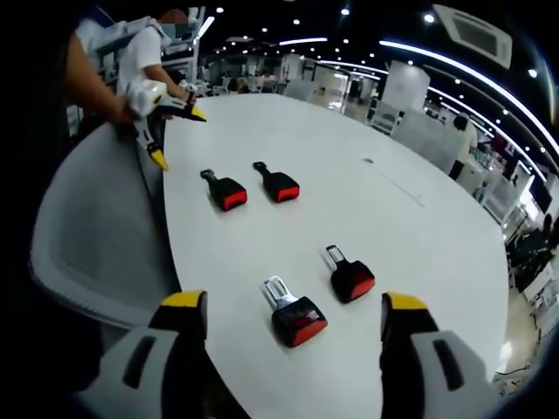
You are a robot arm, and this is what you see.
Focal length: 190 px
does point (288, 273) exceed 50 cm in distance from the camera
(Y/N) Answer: N
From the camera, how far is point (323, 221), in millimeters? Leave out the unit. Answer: 325
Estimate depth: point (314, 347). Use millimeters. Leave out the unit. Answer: 170
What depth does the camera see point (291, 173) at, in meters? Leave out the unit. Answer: 0.431
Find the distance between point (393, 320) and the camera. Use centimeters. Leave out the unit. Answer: 6.8
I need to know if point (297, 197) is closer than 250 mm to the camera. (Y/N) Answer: N
